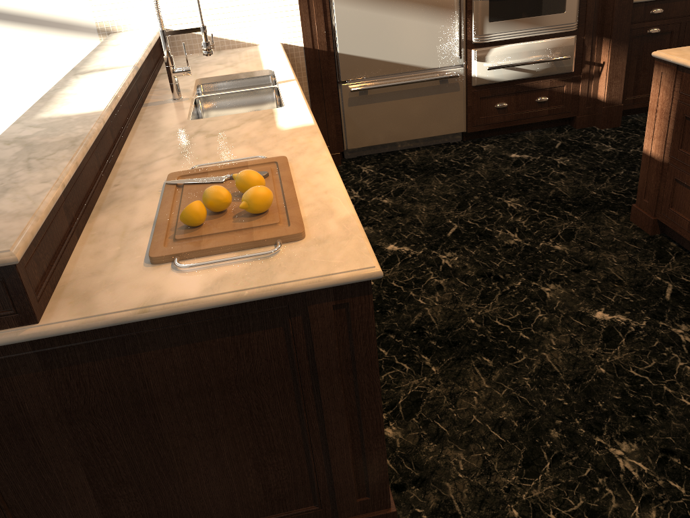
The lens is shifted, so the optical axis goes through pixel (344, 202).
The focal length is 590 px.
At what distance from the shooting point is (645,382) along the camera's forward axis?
2157mm

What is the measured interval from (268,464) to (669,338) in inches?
66.4

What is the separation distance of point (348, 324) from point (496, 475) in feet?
2.85

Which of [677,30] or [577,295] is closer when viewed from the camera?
[577,295]

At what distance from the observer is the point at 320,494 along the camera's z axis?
1636mm

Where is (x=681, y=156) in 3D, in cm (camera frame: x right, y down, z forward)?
(156, -21, 276)

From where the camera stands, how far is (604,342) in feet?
7.77

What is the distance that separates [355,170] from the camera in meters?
4.17

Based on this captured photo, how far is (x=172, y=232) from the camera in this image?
5.09 feet

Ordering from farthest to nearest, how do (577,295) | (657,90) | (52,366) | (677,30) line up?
(677,30) > (657,90) > (577,295) > (52,366)

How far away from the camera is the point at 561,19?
162 inches

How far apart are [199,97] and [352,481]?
1.99m

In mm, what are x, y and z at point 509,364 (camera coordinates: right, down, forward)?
(636, 627, 2306)

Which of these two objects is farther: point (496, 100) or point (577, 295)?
point (496, 100)

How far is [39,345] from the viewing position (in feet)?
4.24

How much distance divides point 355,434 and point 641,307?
1.59 m

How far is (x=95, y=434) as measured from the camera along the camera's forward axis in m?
1.43

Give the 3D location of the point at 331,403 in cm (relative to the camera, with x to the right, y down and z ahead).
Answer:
(-3, 50, 149)

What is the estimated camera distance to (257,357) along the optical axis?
142cm

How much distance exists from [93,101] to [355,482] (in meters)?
1.58

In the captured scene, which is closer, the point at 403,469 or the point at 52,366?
the point at 52,366

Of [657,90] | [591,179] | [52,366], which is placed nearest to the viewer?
[52,366]

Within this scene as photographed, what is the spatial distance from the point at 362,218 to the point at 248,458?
2.07 meters
